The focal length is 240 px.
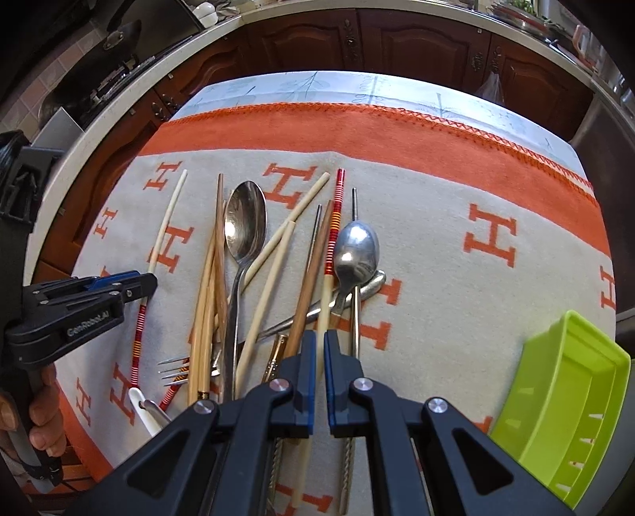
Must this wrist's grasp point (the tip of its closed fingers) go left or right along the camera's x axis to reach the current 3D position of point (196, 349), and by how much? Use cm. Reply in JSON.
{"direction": "left", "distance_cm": 7.9}

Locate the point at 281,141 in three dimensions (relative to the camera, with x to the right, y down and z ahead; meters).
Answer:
(-0.036, -0.128, 0.209)

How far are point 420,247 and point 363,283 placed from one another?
0.048 m

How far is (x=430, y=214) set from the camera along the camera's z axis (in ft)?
0.517

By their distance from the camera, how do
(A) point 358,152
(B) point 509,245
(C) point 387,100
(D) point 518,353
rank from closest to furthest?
(D) point 518,353 → (B) point 509,245 → (A) point 358,152 → (C) point 387,100

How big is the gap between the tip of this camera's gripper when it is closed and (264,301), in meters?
0.044

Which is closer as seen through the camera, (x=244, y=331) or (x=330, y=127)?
(x=244, y=331)

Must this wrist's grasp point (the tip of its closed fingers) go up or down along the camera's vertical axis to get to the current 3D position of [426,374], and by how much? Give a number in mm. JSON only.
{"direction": "down", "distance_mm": 23}

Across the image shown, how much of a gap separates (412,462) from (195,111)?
45.0 cm

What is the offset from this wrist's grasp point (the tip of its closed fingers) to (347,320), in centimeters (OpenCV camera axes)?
(1.6, -0.8, 1.4)

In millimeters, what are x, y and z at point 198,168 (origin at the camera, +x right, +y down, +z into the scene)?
(-127, -111, 219)

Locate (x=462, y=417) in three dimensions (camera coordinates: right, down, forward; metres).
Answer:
(0.046, 0.046, 0.057)

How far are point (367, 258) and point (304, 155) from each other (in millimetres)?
116

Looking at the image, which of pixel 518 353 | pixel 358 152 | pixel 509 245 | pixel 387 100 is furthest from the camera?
pixel 387 100

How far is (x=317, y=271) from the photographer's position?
0.154 metres

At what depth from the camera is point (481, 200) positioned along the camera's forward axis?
0.508 ft

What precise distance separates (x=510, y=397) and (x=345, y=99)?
0.320 m

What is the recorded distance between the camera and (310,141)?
20.2 cm

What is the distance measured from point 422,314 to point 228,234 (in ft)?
0.464

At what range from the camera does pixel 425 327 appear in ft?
0.437

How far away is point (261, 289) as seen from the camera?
159 millimetres

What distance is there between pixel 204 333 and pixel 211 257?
0.055m

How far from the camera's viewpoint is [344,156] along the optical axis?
0.187 m

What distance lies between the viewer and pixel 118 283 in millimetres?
138

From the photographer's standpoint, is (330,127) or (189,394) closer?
(189,394)

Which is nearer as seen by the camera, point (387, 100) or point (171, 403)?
point (171, 403)

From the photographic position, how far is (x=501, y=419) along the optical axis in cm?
9.8
